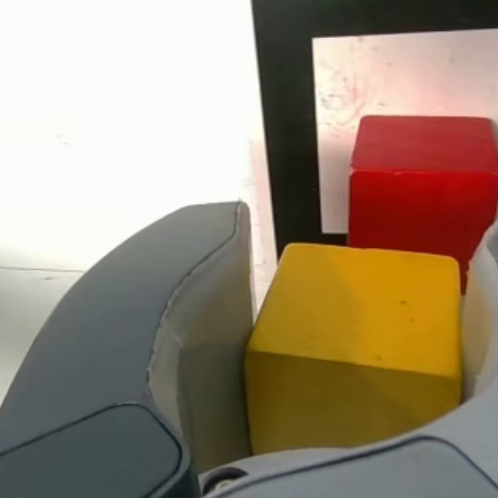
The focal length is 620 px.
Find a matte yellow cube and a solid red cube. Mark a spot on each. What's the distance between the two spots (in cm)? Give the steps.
Matte yellow cube: at (352, 351), depth ≈ 10.7 cm
Solid red cube: at (426, 173), depth ≈ 15.8 cm
Difference across the image ≈ 4.8 cm
Depth difference = 15.8 − 10.7 = 5.1 cm
Straight-line distance = √(difference across the image² + depth difference²) = √(4.8² + 5.1²) = 7.0 cm
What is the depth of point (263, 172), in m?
0.22
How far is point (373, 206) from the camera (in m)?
0.17
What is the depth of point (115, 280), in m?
0.10
